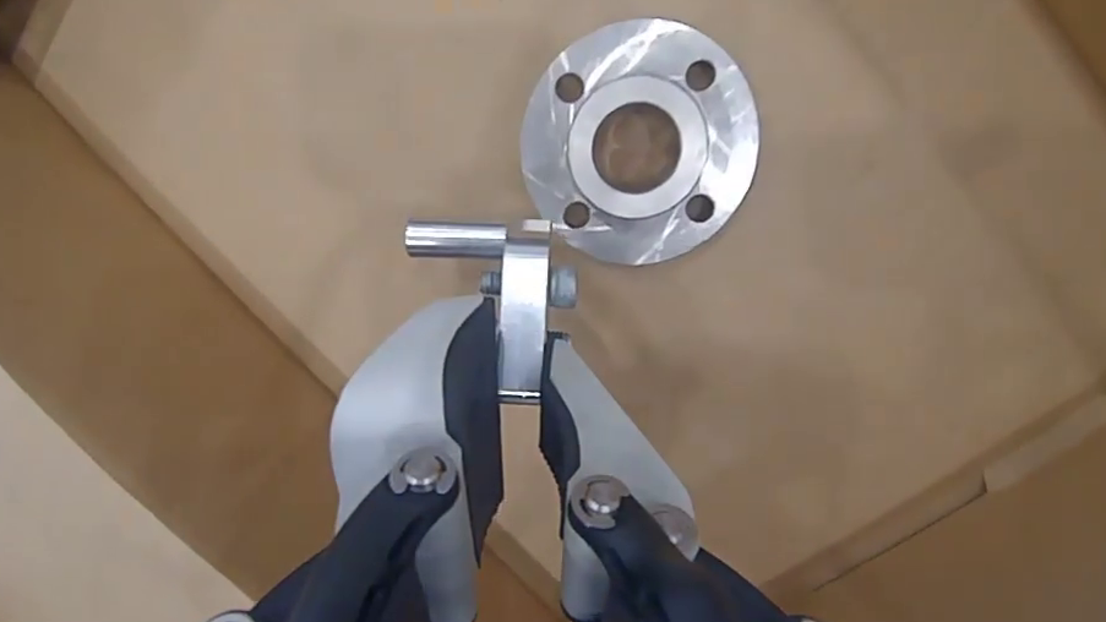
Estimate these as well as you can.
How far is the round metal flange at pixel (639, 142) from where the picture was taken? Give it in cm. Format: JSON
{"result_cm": 14.8}

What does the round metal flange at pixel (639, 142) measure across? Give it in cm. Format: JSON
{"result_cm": 5.8}

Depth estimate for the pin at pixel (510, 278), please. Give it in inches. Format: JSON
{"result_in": 5.0}

